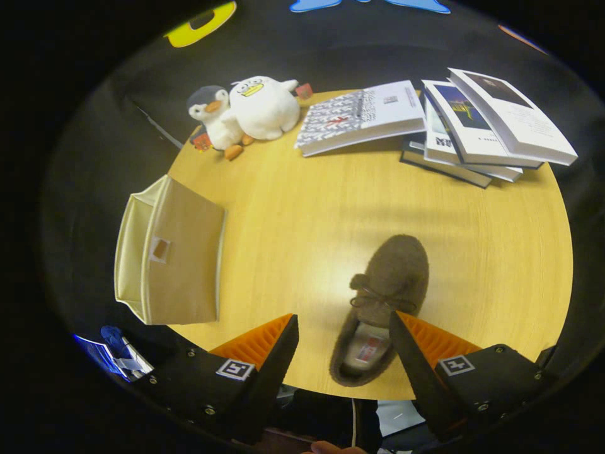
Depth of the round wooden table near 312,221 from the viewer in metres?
0.347 metres
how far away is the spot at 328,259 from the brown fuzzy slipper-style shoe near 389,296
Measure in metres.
0.133 metres
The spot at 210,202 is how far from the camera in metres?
0.382 metres
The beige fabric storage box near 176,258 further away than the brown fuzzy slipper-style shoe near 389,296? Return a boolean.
true
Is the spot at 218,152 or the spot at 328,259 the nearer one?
the spot at 328,259
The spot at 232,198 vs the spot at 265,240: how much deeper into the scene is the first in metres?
0.071 metres
